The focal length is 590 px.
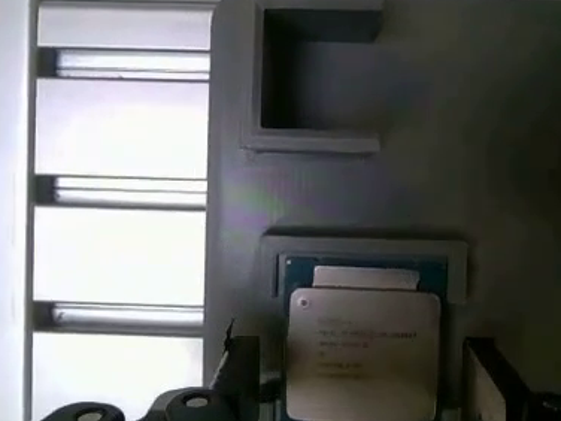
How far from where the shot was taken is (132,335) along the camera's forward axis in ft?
0.618

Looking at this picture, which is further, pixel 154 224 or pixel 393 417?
pixel 154 224

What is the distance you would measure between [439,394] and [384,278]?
0.038m

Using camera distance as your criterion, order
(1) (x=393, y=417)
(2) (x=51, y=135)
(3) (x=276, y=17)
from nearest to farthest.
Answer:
1. (3) (x=276, y=17)
2. (1) (x=393, y=417)
3. (2) (x=51, y=135)

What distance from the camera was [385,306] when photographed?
161mm

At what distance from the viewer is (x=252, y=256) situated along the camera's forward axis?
0.176 metres

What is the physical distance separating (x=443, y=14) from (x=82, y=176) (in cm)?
12.0

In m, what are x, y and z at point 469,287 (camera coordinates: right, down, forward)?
(0.056, 0.023, 0.173)

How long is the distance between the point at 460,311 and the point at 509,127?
5.6 cm

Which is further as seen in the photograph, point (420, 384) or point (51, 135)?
point (51, 135)

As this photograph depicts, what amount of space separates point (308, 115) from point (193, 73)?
39mm

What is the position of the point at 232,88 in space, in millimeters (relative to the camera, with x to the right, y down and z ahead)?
(-14, -36, 172)

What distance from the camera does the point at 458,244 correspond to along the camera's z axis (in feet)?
0.532

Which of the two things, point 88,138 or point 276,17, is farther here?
point 88,138

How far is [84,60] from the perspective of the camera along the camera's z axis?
0.600 ft

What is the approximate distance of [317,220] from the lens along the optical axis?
0.570ft

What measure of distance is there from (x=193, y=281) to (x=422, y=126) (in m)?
0.084

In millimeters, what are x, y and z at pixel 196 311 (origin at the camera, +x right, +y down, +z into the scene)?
(-26, 31, 187)

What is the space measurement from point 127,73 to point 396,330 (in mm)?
111

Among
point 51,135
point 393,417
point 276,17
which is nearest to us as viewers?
point 276,17

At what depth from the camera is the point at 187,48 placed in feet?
0.589

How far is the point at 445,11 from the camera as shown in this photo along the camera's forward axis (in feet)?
0.550

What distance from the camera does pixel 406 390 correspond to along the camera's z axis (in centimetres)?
16.3
